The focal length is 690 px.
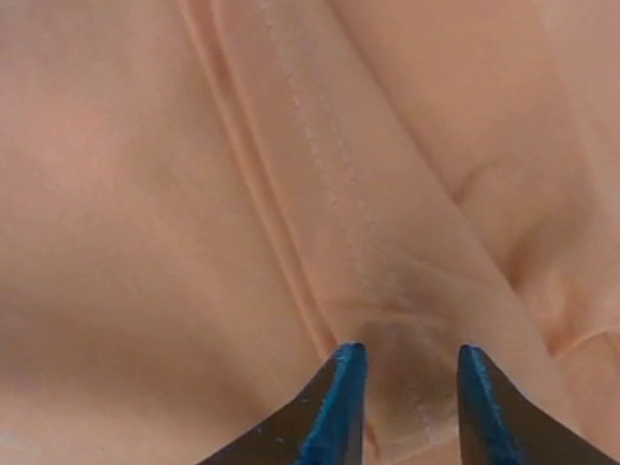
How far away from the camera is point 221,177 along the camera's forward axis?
0.162 metres

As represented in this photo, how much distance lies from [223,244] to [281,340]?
2.5cm

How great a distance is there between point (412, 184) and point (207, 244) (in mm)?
49

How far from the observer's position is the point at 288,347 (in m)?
0.161

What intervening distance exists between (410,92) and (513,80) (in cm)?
2.7

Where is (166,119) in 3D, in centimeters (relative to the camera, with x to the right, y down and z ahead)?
(-3.1, -2.5, 16.1)

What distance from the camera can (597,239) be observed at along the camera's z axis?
0.169 meters

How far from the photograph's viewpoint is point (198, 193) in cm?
16.1

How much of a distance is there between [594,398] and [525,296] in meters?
0.042

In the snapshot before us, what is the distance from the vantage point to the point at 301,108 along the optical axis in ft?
0.524

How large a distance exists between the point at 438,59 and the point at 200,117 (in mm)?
58

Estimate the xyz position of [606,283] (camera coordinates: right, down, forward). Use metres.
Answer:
(0.074, 0.013, 0.165)

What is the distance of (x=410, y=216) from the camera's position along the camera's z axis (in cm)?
16.3

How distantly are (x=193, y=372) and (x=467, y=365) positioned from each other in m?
0.065

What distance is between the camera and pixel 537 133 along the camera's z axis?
0.171 metres

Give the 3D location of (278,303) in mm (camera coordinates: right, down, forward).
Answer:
(-7, 16, 161)

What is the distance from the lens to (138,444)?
157mm

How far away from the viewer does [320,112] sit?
0.526 ft
